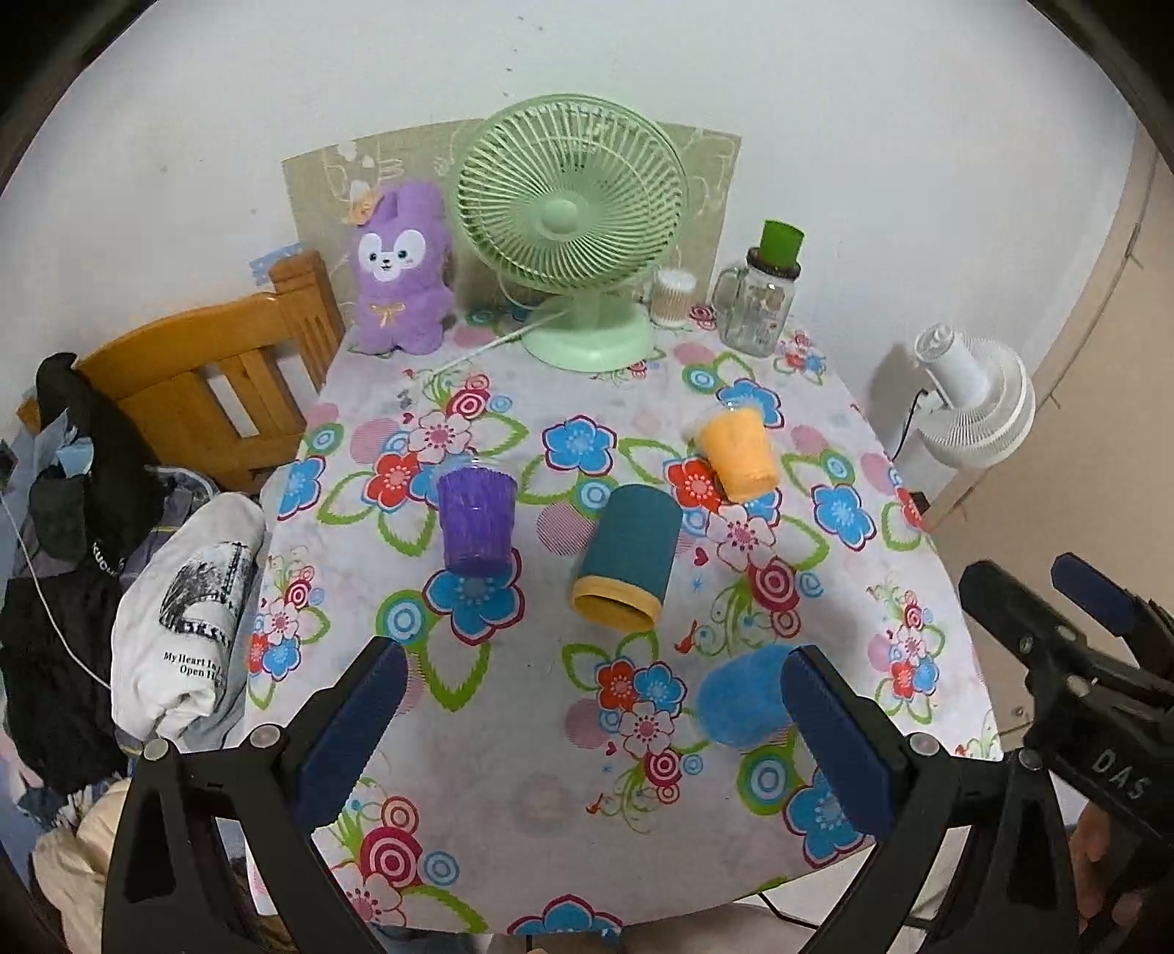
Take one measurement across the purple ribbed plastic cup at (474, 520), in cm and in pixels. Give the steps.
Physical size ≈ 6.0 cm
Endpoints: (440, 520), (514, 522)
Apparent size = sqrt((514 - 440)^2 + (522 - 520)^2) = 74 px
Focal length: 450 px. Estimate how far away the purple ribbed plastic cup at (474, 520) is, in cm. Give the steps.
Depth = focal length * physical size / apparent size = 450 * 6.0 / 74 = 36.5 cm
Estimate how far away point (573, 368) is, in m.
0.529
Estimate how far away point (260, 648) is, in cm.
31.3
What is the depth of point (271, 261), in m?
0.453
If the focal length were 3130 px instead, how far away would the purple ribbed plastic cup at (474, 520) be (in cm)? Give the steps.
Depth = focal length * physical size / apparent size = 3130 * 6.0 / 74 = 253.8 cm
